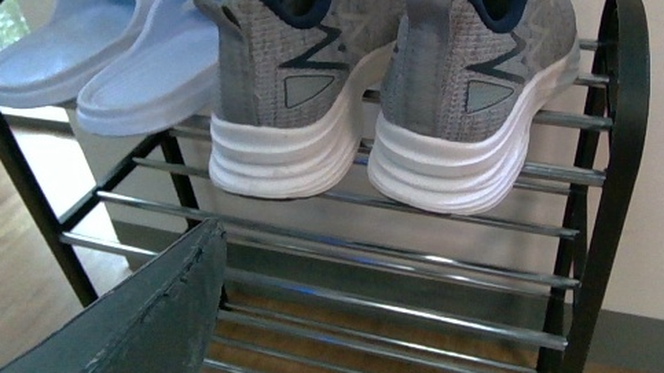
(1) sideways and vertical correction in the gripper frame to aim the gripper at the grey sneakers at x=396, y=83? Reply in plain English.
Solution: The in-plane displacement from the gripper axis to the grey sneakers at x=396, y=83 amounts to 1.5cm to the left and 6.5cm down.
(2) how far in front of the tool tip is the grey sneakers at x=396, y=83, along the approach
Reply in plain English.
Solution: The grey sneakers at x=396, y=83 are 19.3cm ahead.
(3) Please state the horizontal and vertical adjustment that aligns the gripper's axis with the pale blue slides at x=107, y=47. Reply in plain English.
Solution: Aligning the claw with the pale blue slides at x=107, y=47 in the end effector's frame takes 23.2cm to the left and 8.8cm down.
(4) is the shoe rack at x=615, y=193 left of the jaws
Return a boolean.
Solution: False
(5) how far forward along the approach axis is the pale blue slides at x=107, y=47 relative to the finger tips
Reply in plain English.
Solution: The pale blue slides at x=107, y=47: 29.7cm.
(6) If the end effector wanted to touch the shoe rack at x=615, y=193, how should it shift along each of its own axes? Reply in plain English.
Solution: The hand-frame displacement from the fingertips to the shoe rack at x=615, y=193 is 10.3cm to the right, 11.4cm down and 15.9cm forward.
